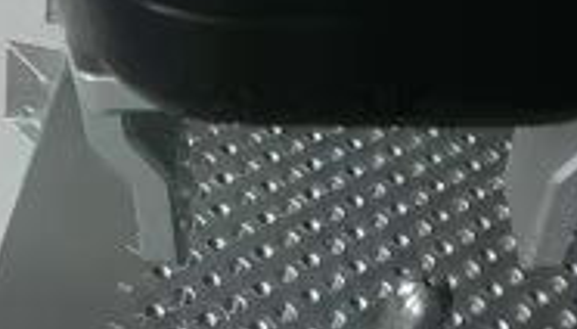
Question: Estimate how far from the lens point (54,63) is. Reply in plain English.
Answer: Looking through the camera, point (54,63) is about 19 in away.

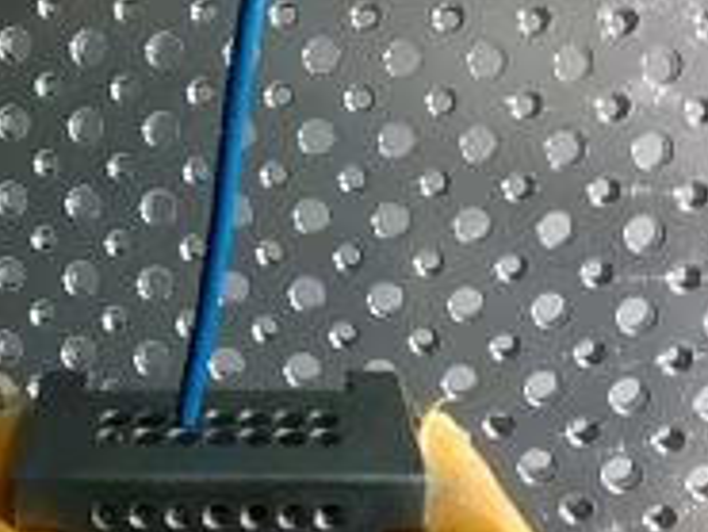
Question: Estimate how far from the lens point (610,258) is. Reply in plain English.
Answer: Looking through the camera, point (610,258) is about 12 in away.

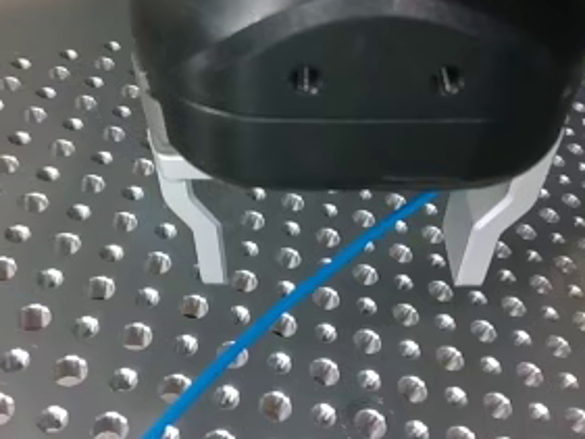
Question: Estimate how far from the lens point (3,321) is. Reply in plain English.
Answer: Looking through the camera, point (3,321) is about 7 in away.

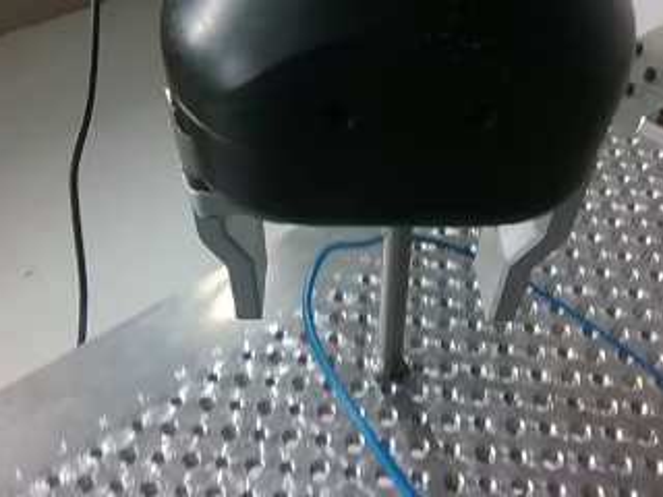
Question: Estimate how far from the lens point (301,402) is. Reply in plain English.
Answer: Looking through the camera, point (301,402) is about 12 in away.

